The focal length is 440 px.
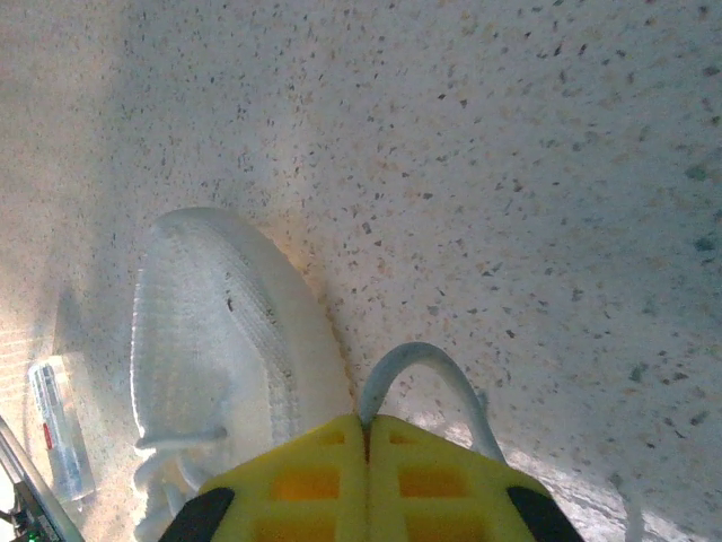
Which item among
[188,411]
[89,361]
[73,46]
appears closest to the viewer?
[188,411]

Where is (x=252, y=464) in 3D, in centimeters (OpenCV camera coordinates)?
(-1.8, 3.1, 7.1)

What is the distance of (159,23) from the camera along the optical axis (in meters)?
0.244

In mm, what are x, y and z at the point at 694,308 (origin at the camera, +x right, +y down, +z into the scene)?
(82, 8, 108)

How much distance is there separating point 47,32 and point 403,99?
1.151ft

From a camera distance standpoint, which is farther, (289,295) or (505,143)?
(289,295)

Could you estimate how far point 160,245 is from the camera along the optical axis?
20.2 centimetres

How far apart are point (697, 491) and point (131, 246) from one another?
308mm

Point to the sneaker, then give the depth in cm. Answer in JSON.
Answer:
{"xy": [214, 328], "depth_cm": 21.0}

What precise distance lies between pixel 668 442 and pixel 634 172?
71 mm

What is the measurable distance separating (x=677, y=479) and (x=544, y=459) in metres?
0.034

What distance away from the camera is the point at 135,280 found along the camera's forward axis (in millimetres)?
292

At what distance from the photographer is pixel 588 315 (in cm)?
12.3

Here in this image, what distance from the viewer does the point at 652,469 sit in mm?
116

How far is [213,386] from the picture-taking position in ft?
0.719

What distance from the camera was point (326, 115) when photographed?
17.5 cm

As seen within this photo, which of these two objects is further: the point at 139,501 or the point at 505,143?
the point at 139,501

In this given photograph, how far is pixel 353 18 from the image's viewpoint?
162 millimetres

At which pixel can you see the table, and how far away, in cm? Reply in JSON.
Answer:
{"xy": [508, 136], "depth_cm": 13.2}
